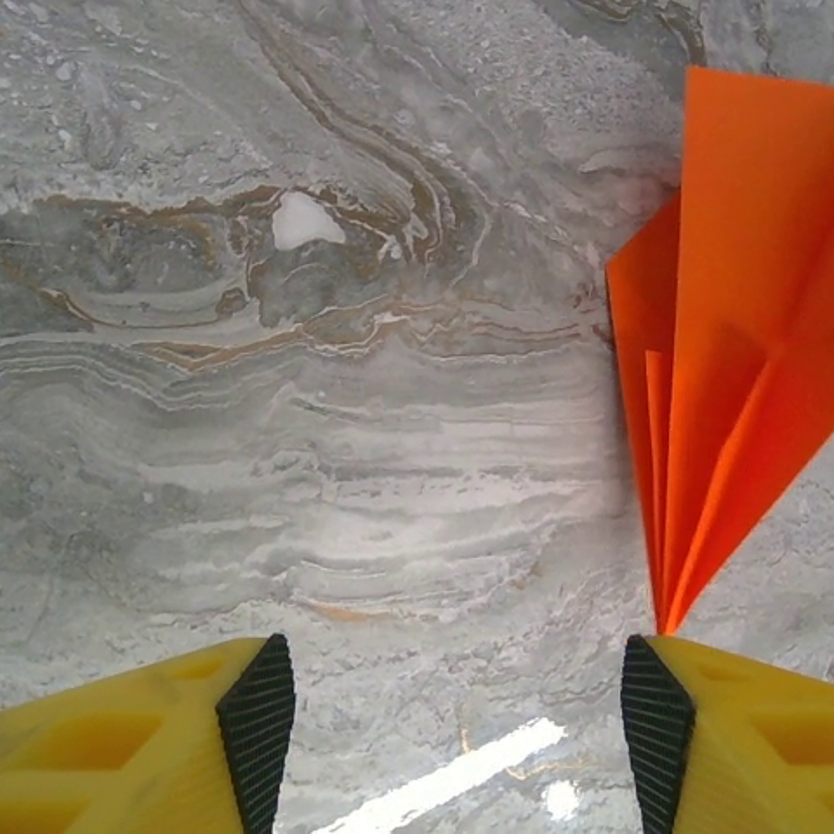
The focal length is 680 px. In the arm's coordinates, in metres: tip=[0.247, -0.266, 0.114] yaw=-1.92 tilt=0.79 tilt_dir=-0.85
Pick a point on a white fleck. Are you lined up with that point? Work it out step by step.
White fleck: at (303, 221)
Going straight down, the gripper lands at: (293, 625)
Gap right in the image ≈ -0.004 m
Gap up in the image ≈ 0.116 m
Image right, in the arm's axes = (cos(yaw), sin(yaw)) = (cos(-1.92), sin(-1.92)) = (-0.342, -0.940)
Image up, in the arm's axes = (-sin(yaw), cos(yaw)) = (0.940, -0.342)
Move = gap right × image right + gap up × image up = -0.004 × (-0.342, -0.940) + 0.116 × (0.940, -0.342) = (0.110, -0.036) m
New position = tip + move = (0.247, -0.266) + (0.110, -0.036) = (0.357, -0.302) m
Distance to move = √(0.110² + (-0.036)²) = 0.116 m
Lined up (within 0.02 m)? 0.116 ≥ 0.02, so no
